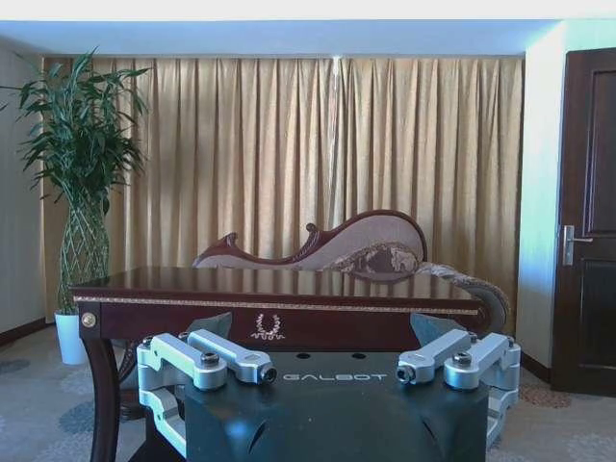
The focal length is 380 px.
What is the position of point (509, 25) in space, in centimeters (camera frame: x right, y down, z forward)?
(131.0, -133.0, 238.1)

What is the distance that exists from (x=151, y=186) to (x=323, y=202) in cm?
149.4

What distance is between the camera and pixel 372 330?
1.057 meters

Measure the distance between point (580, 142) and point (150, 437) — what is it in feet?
8.888

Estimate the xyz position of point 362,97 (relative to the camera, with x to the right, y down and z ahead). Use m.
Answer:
(0.490, -1.147, 3.166)

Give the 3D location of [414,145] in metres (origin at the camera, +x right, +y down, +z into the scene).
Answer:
(0.933, -0.746, 3.186)

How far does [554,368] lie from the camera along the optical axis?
2.246 m

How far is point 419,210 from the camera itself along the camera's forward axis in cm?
317.8

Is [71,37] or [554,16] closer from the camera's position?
[554,16]

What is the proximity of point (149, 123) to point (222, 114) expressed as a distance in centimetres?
64.0

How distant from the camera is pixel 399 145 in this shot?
318.2cm

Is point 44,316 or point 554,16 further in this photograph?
point 44,316

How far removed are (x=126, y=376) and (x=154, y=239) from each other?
1641mm

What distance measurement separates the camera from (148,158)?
323.4 centimetres

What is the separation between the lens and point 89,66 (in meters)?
3.156

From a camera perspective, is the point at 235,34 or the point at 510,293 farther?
the point at 510,293

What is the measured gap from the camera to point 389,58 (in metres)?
3.152

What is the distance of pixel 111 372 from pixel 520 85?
3.500 meters

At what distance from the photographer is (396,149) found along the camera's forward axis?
3193 millimetres

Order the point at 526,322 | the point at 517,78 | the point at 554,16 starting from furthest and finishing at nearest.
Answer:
the point at 517,78, the point at 526,322, the point at 554,16

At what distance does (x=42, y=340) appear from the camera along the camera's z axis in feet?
9.760

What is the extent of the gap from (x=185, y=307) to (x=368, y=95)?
263.8cm

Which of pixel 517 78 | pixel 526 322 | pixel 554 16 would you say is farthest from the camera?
pixel 517 78
